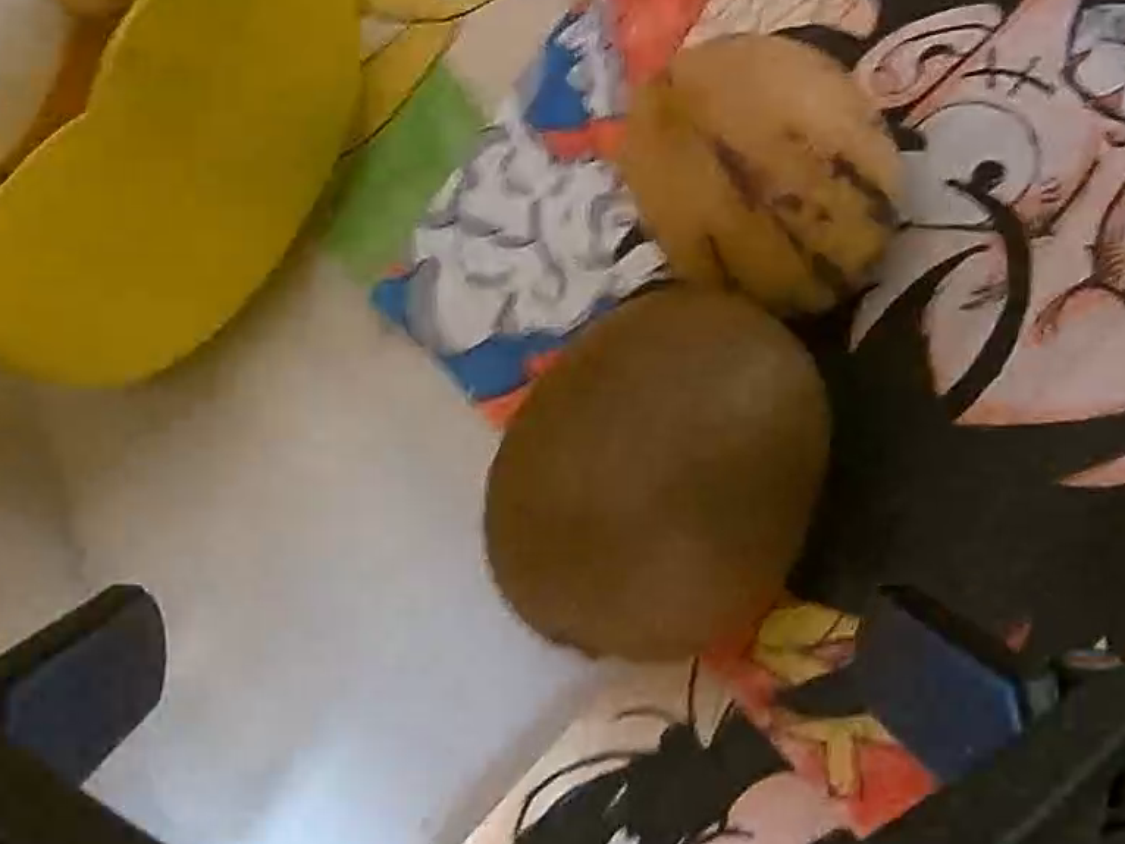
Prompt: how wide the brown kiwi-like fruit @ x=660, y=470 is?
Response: 5.0 cm

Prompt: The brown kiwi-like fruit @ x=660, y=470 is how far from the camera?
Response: 16.1 cm

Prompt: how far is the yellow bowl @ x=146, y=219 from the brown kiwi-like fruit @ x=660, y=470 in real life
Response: 16.4 cm

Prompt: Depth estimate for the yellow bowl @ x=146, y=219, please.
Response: 26.6 cm

